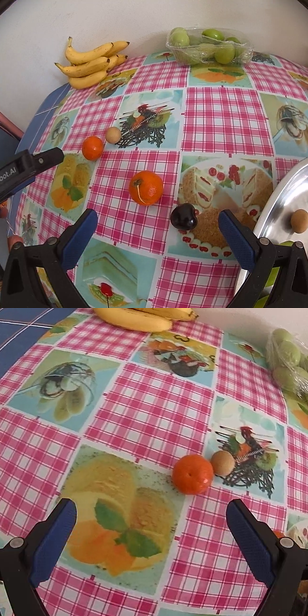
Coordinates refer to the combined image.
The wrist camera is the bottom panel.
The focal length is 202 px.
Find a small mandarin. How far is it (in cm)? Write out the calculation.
Location: (193, 474)
Opposite edges: (171, 474), (214, 474)
Size in the image = 214 - 171 = 43 px
True size ~ 3.9 cm
Depth = focal length * true size / size in the image = 202 * 3.9 / 43 = 18.3 cm
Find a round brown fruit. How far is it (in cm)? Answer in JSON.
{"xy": [223, 463], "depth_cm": 18.8}
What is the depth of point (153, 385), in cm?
24.3
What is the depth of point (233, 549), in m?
0.17
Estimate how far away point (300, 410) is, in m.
0.27
